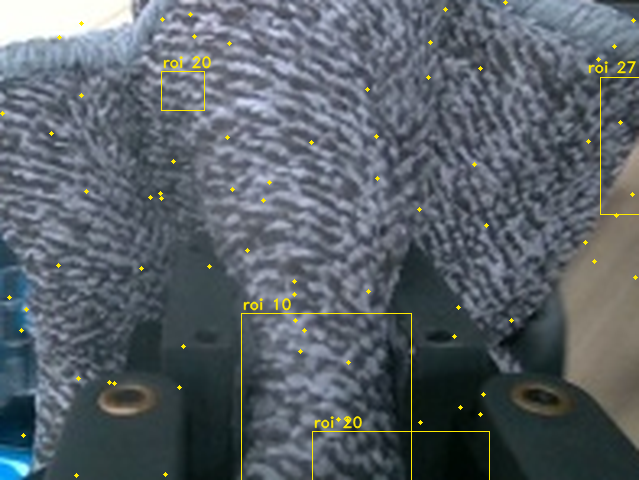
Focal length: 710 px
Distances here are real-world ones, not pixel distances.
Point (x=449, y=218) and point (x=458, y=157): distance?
0.8 centimetres
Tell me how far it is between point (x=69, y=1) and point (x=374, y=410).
14.1 centimetres
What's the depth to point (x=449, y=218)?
9.5 centimetres
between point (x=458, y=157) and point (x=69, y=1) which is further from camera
Point (x=69, y=1)
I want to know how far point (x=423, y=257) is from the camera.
8.9 centimetres
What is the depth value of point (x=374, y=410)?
7.3 centimetres
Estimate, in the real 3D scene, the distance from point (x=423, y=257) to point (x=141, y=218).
3.6 centimetres
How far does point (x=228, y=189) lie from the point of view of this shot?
8.1 centimetres
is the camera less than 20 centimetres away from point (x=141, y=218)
Yes
